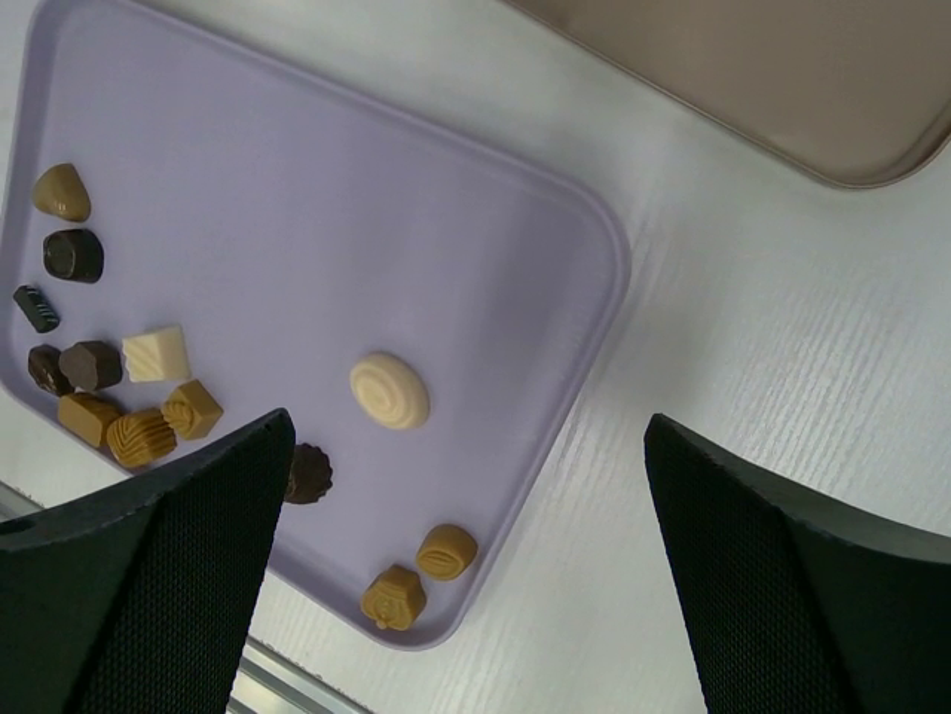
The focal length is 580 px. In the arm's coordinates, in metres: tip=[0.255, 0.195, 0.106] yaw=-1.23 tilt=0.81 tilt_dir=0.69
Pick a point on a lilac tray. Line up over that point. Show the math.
Lilac tray: at (278, 214)
Where the gripper would land: (546, 374)
Gap right in the picture: about -0.124 m
Gap up in the picture: about 0.066 m
Picture right, in the arm's axes = (cos(yaw), sin(yaw)) = (cos(-1.23), sin(-1.23)) = (0.334, -0.942)
Picture up, in the arm's axes = (-sin(yaw), cos(yaw)) = (0.942, 0.334)
Move = gap right * picture right + gap up * picture up = -0.124 * (0.334, -0.942) + 0.066 * (0.942, 0.334) = (0.021, 0.139) m
New position = tip + move = (0.255, 0.195) + (0.021, 0.139) = (0.276, 0.334) m
Length of the move = sqrt(0.021^2 + 0.139^2) = 0.141 m
Lined up before the move (within 0.02 m)? 0.141 >= 0.02, so no
